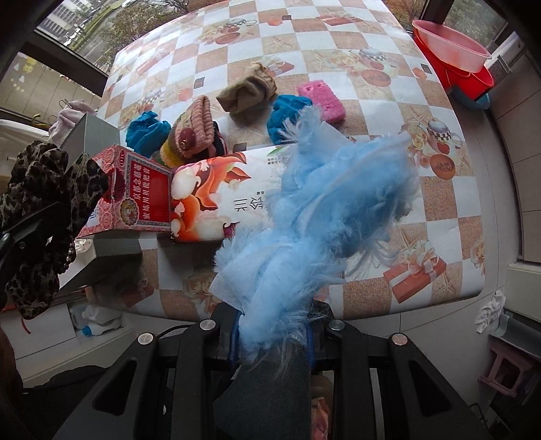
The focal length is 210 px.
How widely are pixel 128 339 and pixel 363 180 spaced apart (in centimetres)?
134.8

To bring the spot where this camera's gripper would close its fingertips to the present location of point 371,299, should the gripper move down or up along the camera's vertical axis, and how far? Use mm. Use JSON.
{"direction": "down", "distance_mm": 49}

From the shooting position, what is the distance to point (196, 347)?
0.064 meters

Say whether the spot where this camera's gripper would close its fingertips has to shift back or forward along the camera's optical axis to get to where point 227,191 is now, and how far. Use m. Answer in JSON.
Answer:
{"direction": "forward", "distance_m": 0.074}

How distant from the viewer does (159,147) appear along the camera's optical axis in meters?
0.263

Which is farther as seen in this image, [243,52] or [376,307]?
[243,52]

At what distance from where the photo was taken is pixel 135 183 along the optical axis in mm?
160

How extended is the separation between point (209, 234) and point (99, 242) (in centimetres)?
17.0

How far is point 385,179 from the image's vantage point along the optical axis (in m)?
0.072

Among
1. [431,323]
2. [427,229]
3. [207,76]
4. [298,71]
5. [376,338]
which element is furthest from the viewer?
[431,323]

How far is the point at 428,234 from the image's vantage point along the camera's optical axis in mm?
228

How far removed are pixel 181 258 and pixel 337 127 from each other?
28.6 centimetres

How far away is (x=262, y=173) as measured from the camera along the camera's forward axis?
0.199 meters

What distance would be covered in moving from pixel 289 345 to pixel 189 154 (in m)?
0.234

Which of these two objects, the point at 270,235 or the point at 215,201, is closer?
the point at 270,235

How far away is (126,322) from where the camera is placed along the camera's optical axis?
950 millimetres

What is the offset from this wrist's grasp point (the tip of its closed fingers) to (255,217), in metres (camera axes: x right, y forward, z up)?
(-0.018, 0.070, 0.050)

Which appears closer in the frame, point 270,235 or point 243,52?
point 270,235

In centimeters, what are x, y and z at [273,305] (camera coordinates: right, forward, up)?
(0.0, 7.4, -2.7)

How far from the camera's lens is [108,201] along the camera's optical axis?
0.438 ft

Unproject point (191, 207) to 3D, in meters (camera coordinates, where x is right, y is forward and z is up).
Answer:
(-0.086, 0.209, 0.025)

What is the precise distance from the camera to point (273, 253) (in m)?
0.083

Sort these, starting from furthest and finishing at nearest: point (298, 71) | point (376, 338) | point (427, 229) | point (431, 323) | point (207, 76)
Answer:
point (431, 323) → point (207, 76) → point (298, 71) → point (427, 229) → point (376, 338)

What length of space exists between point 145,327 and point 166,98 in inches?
44.43

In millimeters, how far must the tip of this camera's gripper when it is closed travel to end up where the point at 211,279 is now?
163

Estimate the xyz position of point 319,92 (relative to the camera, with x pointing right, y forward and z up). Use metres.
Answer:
(0.064, 0.233, 0.188)

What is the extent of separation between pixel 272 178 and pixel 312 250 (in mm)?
132
